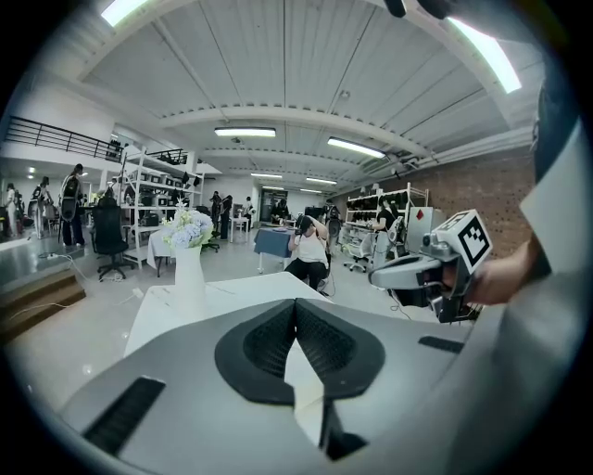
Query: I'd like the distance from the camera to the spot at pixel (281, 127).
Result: About 8.3 feet.
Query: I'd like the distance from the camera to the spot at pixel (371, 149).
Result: About 7.3 feet.
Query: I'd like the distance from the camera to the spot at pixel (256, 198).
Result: About 15.6 feet.
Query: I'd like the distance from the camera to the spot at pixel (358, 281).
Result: About 7.9 feet.
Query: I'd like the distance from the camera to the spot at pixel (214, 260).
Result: About 8.8 feet.
